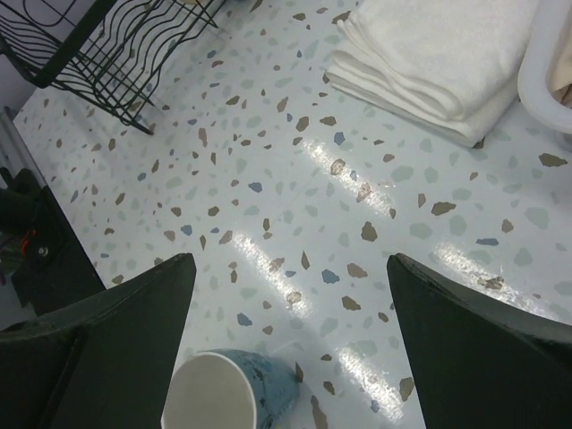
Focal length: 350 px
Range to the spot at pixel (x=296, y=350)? around 13.2 inches
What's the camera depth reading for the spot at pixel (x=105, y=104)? around 21.2 inches
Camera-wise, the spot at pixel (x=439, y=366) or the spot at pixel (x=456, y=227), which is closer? the spot at pixel (x=439, y=366)
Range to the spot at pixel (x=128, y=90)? around 20.4 inches
